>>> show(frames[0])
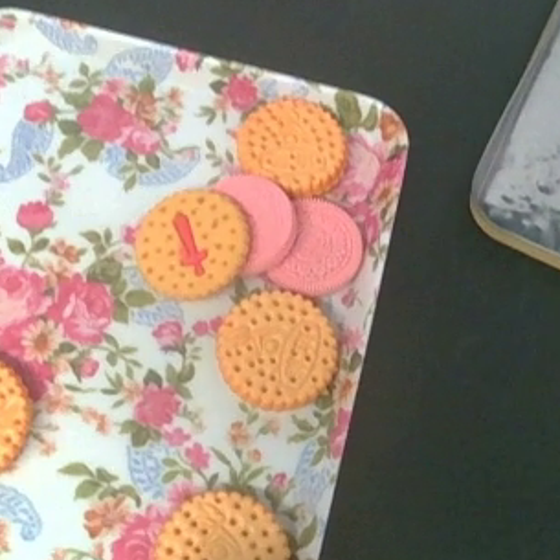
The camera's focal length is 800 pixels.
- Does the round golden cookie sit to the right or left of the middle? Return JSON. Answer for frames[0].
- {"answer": "left"}
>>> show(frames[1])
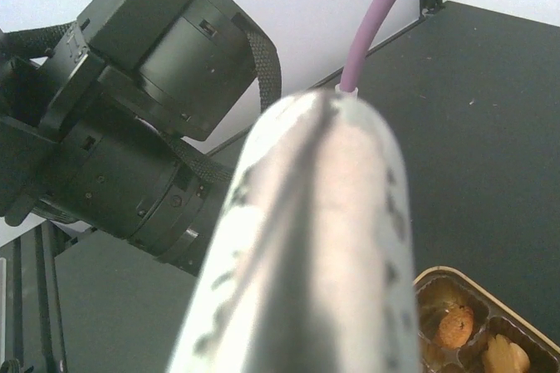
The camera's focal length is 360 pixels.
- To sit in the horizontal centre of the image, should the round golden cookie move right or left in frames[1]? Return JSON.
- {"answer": "left"}
